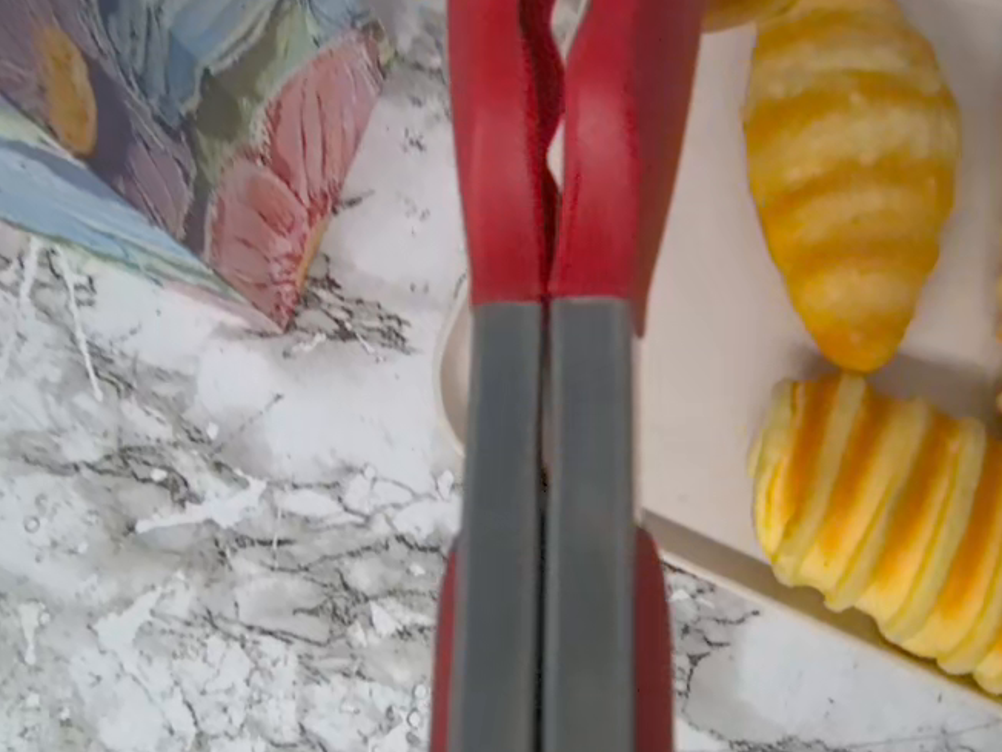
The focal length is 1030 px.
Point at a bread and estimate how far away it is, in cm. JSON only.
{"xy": [847, 116], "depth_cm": 31.5}
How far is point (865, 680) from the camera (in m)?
0.328
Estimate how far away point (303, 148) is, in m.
0.335
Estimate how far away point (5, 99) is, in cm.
20.8
